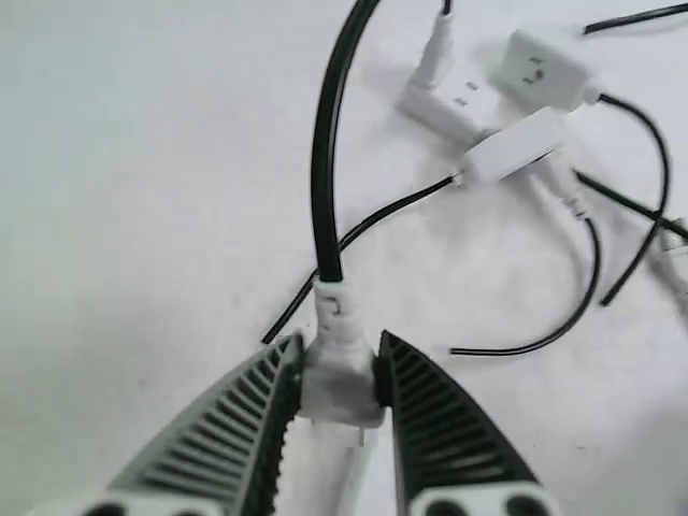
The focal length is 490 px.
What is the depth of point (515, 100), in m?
0.255
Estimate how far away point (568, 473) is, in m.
0.220
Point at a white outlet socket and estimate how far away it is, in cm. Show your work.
Pixel: (515, 146)
Opposite edges: (465, 174), (562, 121)
Apparent size = √((562 - 465)² + (174 - 121)²) = 111 px
Actual size ≈ 5.2 cm
Depth = focal length × actual size / apparent size = 490 × 5.2 / 111 = 23.0 cm
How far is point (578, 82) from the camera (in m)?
0.237
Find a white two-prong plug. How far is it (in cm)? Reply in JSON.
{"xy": [341, 371], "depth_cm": 11.8}
